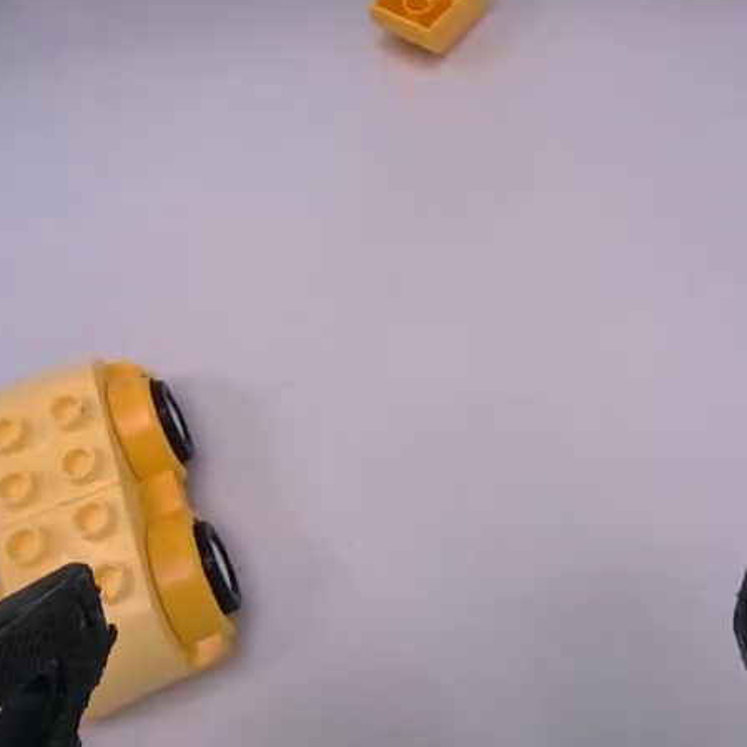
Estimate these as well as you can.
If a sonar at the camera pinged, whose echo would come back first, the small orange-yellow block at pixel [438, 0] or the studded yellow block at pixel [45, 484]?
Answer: the studded yellow block
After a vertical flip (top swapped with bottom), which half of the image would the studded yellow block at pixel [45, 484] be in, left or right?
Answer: left
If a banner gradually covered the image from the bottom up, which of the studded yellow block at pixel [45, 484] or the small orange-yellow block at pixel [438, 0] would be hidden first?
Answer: the studded yellow block
